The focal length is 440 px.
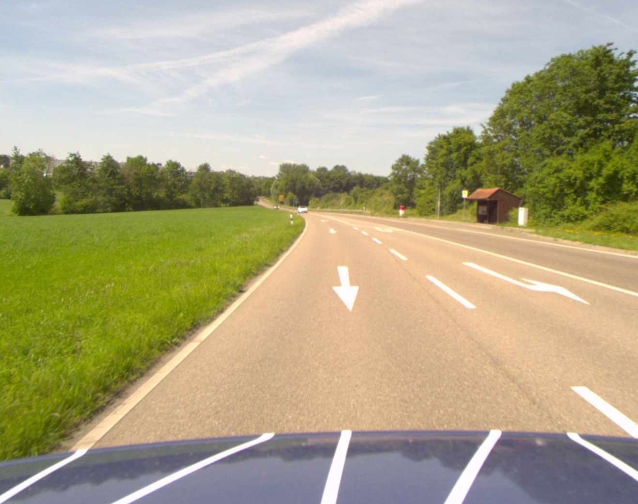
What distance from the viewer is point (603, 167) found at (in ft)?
81.3

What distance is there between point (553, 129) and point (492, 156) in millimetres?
10802

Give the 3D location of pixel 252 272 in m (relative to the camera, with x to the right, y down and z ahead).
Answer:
(-1.48, 0.43, 10.42)

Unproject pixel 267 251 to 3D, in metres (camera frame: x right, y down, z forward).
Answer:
(-1.58, -0.06, 14.52)

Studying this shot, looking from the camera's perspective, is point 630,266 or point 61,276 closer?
point 61,276

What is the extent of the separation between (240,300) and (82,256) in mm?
7140

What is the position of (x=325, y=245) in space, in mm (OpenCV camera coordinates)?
(381, -345, 19096)

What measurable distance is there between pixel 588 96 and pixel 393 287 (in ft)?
93.6

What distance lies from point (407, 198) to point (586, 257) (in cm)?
5407

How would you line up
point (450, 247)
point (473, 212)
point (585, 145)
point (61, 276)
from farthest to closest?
1. point (473, 212)
2. point (585, 145)
3. point (450, 247)
4. point (61, 276)

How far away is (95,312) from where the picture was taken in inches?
268

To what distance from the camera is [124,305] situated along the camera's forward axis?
6884 mm

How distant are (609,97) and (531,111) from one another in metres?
7.04

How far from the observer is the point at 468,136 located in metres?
48.7

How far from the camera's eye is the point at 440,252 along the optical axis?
15065mm

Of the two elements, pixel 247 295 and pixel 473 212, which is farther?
pixel 473 212

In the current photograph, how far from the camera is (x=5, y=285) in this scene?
30.0 feet

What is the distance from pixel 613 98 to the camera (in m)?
29.0

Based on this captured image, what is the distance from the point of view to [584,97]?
28757 mm

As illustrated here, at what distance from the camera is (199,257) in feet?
42.5

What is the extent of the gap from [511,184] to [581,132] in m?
9.13

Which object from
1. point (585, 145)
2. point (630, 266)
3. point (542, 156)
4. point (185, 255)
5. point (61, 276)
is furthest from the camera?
point (542, 156)

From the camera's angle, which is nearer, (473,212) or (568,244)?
(568,244)
